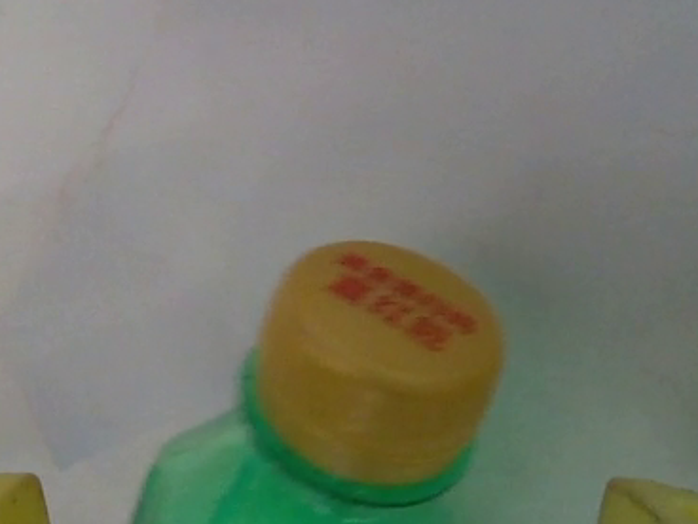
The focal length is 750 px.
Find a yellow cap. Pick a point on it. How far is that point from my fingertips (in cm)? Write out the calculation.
Where the fingertips would meet: at (323, 513), depth ≈ 9.4 cm
Yellow cap: at (374, 363), depth ≈ 8.3 cm
Forward = object depth − fingertip depth = 8.3 − 9.4 = -1.1 cm
Right of the fingertips ≈ 0.5 cm
Down from the fingertips ≈ -2.1 cm
Straight-line distance = √(forward² + right² + down²) = √((-1.1)² + 0.5² + (-2.1)²) = 2.4 cm
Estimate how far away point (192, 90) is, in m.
0.164
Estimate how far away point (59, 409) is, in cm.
26.6
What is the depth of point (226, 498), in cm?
10.1
